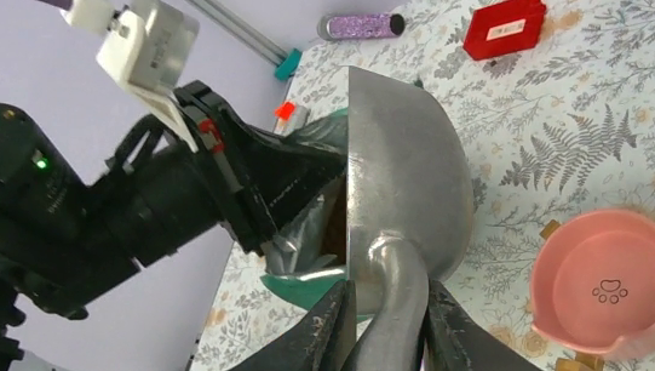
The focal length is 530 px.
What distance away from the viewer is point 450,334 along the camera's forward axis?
0.319ft

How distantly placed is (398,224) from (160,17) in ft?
0.599

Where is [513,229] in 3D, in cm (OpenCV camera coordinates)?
(20.7, 4.9, 55.9)

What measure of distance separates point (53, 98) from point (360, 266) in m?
0.949

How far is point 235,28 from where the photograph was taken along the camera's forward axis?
1.184 m

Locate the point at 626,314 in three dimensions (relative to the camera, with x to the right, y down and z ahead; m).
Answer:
(0.250, 0.107, 0.404)

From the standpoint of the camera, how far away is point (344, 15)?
1.068 metres

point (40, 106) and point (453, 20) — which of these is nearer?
point (453, 20)

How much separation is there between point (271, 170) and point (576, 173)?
13.87 inches

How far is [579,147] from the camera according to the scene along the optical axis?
21.45 inches

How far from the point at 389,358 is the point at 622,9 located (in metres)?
0.638

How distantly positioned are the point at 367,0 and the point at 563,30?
0.459 metres

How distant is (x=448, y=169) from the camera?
156 millimetres

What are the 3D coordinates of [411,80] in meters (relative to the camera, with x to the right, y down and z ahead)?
(0.135, -0.166, 0.840)

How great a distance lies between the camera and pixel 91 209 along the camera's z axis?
0.296 m

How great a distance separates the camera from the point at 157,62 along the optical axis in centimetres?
27.5

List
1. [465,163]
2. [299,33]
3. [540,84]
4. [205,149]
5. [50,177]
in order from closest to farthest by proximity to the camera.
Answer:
[465,163], [50,177], [205,149], [540,84], [299,33]

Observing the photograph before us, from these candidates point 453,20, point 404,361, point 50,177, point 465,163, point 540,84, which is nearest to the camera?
point 404,361

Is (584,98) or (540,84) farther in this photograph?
(540,84)

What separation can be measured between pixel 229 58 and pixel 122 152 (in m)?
0.908

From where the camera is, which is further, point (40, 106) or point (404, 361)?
point (40, 106)

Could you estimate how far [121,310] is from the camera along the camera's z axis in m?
0.971

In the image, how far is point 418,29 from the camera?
891mm
